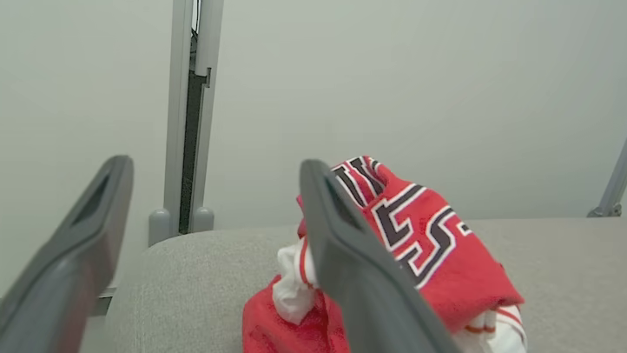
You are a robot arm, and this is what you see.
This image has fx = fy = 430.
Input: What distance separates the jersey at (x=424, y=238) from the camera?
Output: 265 millimetres
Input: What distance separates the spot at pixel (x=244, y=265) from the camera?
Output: 440 millimetres
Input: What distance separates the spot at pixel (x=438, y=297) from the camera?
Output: 238 millimetres
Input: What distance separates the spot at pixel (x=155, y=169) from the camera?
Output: 706 millimetres
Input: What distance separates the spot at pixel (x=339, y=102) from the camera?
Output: 804 millimetres
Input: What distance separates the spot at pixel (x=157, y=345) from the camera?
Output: 341 millimetres
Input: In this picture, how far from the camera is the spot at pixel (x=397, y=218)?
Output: 271 millimetres
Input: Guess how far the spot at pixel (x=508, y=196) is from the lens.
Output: 1106 millimetres
